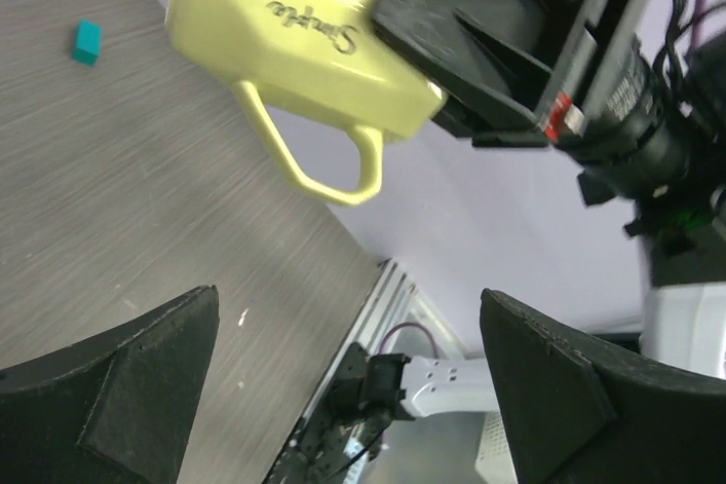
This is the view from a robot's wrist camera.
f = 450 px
Centering the tool tip on the yellow mug at <287, 44> calls for a sideways translation of 2 cm to the left.
The approach-axis offset between the TCP and the yellow mug at <287, 44> is 8 cm.
